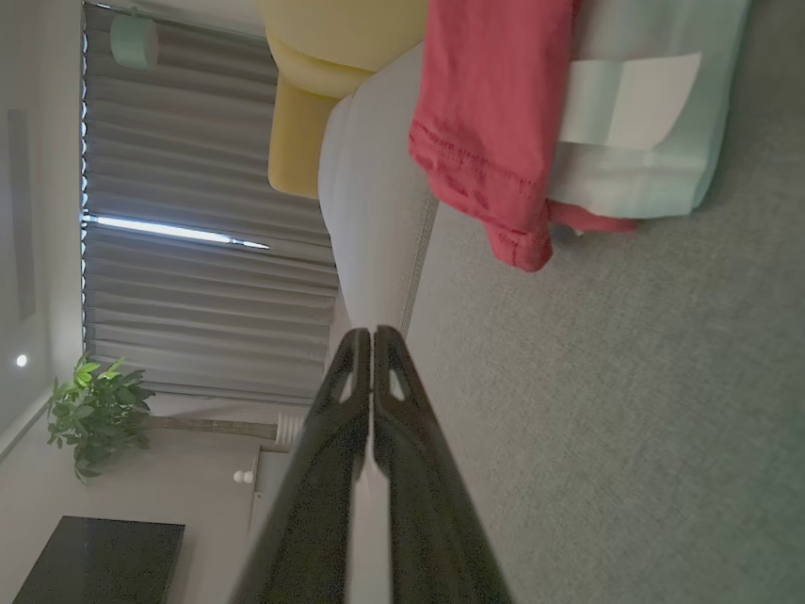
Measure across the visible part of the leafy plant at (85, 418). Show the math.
True size ~ 76.5 cm
Endpoints: (49, 438), (142, 387)
Size in pixels = sqrt((142 - 49)**2 + (438 - 387)**2) = 106 px
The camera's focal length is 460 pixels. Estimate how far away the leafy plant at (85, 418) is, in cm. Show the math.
Distance = focal length * true size / size in pixels = 460 * 76.5 / 106 = 332.0 cm
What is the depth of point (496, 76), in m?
0.177
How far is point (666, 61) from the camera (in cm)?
12.5
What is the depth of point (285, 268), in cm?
386.4
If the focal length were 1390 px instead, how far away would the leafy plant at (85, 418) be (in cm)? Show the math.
Distance = focal length * true size / size in pixels = 1390 * 76.5 / 106 = 1003.2 cm
